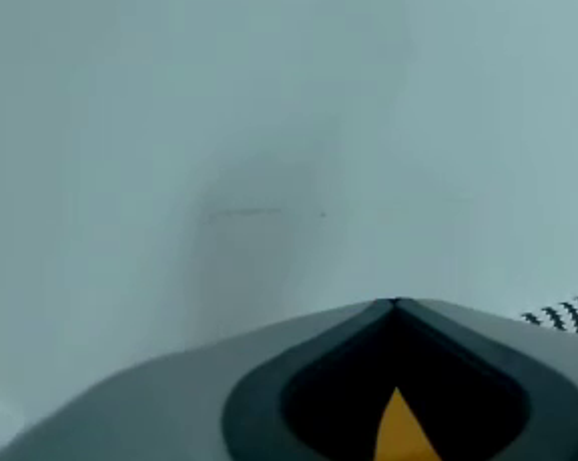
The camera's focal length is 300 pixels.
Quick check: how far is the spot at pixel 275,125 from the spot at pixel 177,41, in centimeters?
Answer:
23.5
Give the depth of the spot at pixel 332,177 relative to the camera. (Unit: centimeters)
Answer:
53.0
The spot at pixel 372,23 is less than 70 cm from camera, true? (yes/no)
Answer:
yes
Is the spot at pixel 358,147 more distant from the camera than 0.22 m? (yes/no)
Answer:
yes
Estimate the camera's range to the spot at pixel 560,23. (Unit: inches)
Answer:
16.5
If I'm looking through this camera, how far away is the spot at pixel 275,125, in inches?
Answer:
20.1
